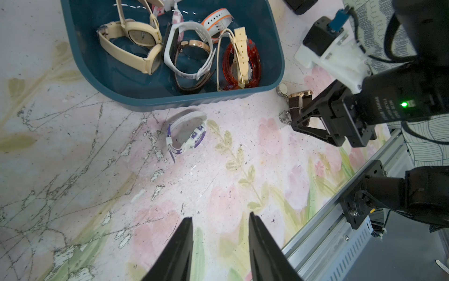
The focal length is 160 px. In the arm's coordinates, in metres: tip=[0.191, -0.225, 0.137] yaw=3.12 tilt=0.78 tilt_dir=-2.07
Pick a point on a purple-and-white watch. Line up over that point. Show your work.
Purple-and-white watch: pixel (192, 142)
Where the gripper would land: (181, 197)
Gap right in the image ≈ 0.005 m
Gap up in the image ≈ 0.064 m
Image right, in the arm's axes = (cos(yaw), sin(yaw)) = (cos(3.12), sin(3.12)) = (-1.000, 0.022)
Image up, in the arm's axes = (-sin(yaw), cos(yaw)) = (-0.022, -1.000)
Move = gap right × image right + gap up × image up = 0.005 × (-1.000, 0.022) + 0.064 × (-0.022, -1.000) = (-0.006, -0.064) m
New position = tip + move = (0.191, -0.225) + (-0.006, -0.064) = (0.185, -0.289) m
Length of the move = √((-0.006)² + (-0.064)²) = 0.064 m
Lined up before moving (within 0.02 m)? 0.064 ≥ 0.02, so no
